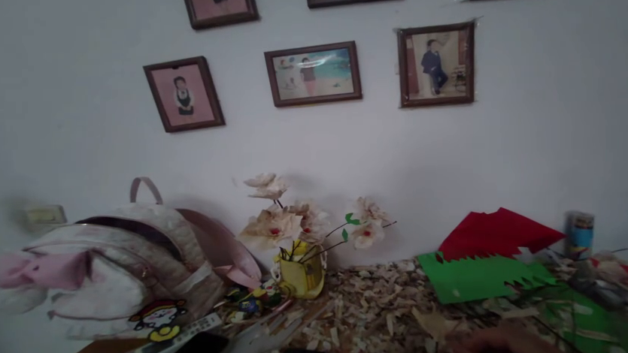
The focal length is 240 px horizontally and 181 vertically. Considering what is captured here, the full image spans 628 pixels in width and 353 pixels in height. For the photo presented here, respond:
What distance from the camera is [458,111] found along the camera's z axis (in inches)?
18.42

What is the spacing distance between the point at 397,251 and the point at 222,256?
45.6cm

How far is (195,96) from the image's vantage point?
2.011 ft

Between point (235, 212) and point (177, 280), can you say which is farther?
point (235, 212)

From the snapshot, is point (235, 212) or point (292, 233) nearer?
point (292, 233)

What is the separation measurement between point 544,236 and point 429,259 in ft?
0.949

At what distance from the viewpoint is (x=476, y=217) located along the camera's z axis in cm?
51.0

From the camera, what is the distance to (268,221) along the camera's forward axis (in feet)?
1.166

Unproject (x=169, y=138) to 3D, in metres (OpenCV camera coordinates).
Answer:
(-0.359, -0.130, 0.669)

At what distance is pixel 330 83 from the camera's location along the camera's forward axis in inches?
20.50

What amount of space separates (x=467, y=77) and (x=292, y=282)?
695mm

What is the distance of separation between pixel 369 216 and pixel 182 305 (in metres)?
0.410

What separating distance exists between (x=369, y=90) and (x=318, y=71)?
0.404 feet

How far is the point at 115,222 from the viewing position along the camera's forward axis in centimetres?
59.7

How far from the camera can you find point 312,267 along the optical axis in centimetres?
52.2

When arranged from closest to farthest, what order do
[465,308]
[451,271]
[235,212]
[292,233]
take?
[292,233]
[465,308]
[451,271]
[235,212]

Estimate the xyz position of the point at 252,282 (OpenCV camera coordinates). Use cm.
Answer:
(-14.7, 35.0, 61.2)

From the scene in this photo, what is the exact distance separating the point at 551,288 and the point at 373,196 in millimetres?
415

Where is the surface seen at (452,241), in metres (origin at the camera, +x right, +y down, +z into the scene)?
(0.337, 0.212, 0.528)

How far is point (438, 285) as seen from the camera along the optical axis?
44.8 cm

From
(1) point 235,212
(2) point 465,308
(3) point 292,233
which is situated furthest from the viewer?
(1) point 235,212

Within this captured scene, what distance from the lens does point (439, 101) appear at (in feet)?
1.549

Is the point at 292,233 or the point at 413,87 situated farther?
the point at 413,87
